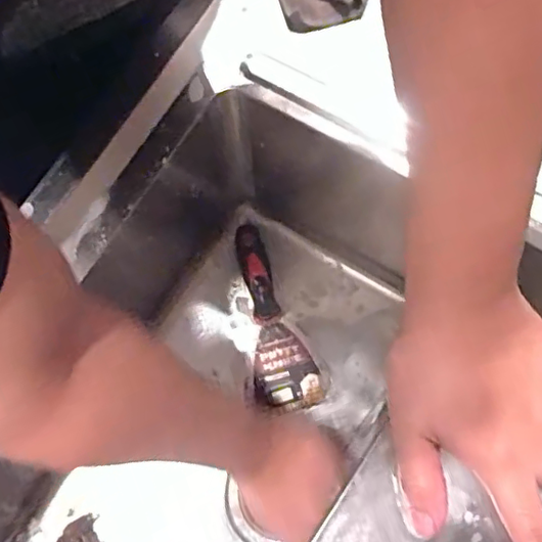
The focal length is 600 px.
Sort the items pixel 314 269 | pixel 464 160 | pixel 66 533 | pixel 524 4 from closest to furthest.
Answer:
pixel 524 4 → pixel 464 160 → pixel 66 533 → pixel 314 269

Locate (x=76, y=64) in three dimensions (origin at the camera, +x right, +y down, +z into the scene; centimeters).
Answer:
(-14.3, -15.1, 44.7)

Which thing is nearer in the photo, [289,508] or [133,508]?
[289,508]

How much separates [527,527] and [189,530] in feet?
1.282

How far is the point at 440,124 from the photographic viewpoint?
0.294 meters

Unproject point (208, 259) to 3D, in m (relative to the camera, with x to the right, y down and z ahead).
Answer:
(-0.069, -0.013, 0.656)

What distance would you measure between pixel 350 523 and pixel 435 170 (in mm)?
202

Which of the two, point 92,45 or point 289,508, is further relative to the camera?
point 289,508

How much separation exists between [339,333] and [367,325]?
0.032 metres

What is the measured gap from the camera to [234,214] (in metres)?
0.663

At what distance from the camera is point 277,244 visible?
670 mm

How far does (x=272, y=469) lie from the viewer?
0.524 meters

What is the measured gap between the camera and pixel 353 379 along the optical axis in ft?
2.052

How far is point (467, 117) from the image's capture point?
0.934 ft

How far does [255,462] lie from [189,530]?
18.1 cm

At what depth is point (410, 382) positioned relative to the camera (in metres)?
0.331

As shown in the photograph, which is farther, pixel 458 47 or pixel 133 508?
pixel 133 508

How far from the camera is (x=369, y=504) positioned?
343mm

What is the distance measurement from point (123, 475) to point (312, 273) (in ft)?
0.958

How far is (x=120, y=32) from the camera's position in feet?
1.529

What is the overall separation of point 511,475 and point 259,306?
358 mm

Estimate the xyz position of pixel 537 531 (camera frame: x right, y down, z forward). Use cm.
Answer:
(14.1, 13.8, 31.4)

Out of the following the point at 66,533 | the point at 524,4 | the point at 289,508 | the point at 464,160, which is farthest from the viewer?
the point at 66,533
